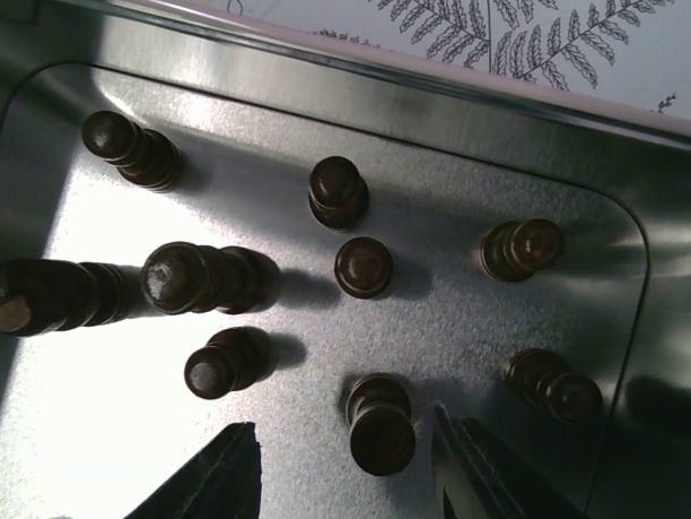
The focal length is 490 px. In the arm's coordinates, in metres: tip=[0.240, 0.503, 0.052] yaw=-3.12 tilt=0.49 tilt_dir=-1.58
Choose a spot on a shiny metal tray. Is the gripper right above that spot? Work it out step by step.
Shiny metal tray: at (668, 305)
Going straight down, the gripper lands at: (356, 443)
Offset right in the image ≈ 0.077 m
Offset up in the image ≈ 0.027 m
Image right, in the arm's axes = (cos(yaw), sin(yaw)) = (cos(-3.12), sin(-3.12)) = (-1.000, -0.022)
Image up, in the arm's axes = (-sin(yaw), cos(yaw)) = (0.022, -1.000)
Move = offset right · image right + offset up · image up = 0.077 · (-1.000, -0.022) + 0.027 · (0.022, -1.000) = (-0.076, -0.029) m
New position = tip + move = (0.240, 0.503) + (-0.076, -0.029) = (0.164, 0.474) m
Distance to move = √((-0.076)² + (-0.029)²) = 0.081 m
Lined up (within 0.02 m)? 0.081 ≥ 0.02, so no
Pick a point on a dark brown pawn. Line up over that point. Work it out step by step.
Dark brown pawn: at (133, 147)
Going straight down, the gripper lands at: (356, 443)
Offset right in the image ≈ -0.051 m
Offset up in the image ≈ 0.064 m
Image right, in the arm's axes = (cos(yaw), sin(yaw)) = (cos(-3.12), sin(-3.12)) = (-1.000, -0.022)
Image up, in the arm's axes = (-sin(yaw), cos(yaw)) = (0.022, -1.000)
Move = offset right · image right + offset up · image up = -0.051 · (-1.000, -0.022) + 0.064 · (0.022, -1.000) = (0.052, -0.063) m
New position = tip + move = (0.240, 0.503) + (0.052, -0.063) = (0.292, 0.440) m
Distance to move = √(0.052² + (-0.063)²) = 0.082 m
Lined up before the move (within 0.02 m)? 0.082 ≥ 0.02, so no
